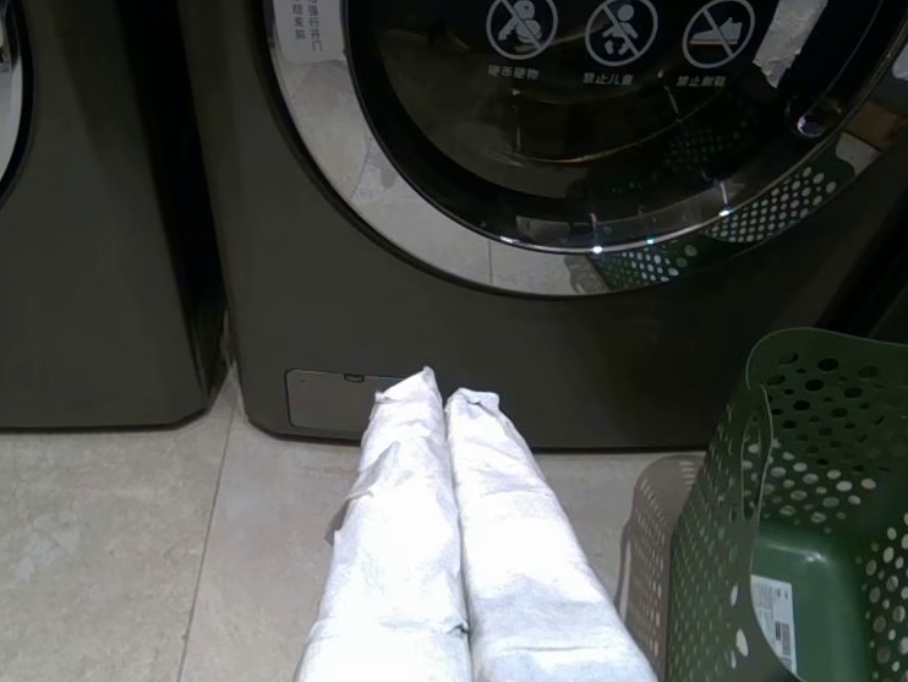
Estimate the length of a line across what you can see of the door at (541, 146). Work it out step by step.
Actual span ≈ 50.0 cm
Endpoints: (304, 146), (890, 146)
Span in the image = 890 - 304 = 586 px
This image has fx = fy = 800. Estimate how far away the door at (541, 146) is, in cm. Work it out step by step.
Distance from the camera = focal length * actual span / span in the image = 800 * 50.0 / 586 = 68.3 cm
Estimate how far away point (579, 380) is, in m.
0.937
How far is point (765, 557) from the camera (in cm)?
97.0
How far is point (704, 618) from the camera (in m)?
0.720
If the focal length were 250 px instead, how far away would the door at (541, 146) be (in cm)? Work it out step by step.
Distance from the camera = focal length * actual span / span in the image = 250 * 50.0 / 586 = 21.3 cm
